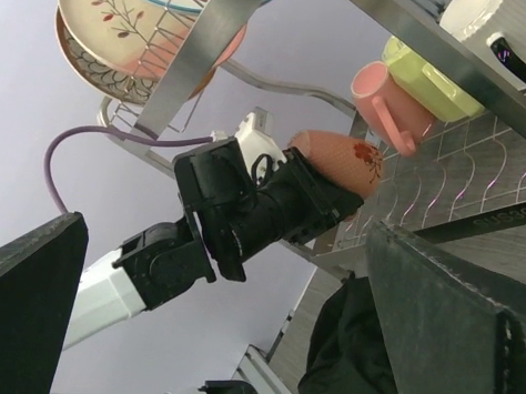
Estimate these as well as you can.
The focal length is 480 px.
<question>Compute the real length of the pink-handled mug near x=400, y=120. Give it in inches. Digits only.</question>
<answer>4.6</answer>
<question>To grasp the pink-handled mug near x=400, y=120, what opening width is needed? Give it in inches. Digits only.</question>
<answer>2.3</answer>
<question>I need the actual distance from the pink-handled mug near x=400, y=120 to the black cloth near x=347, y=382, not the on-screen one. Give it in inches. Digits only.</question>
<answer>13.0</answer>
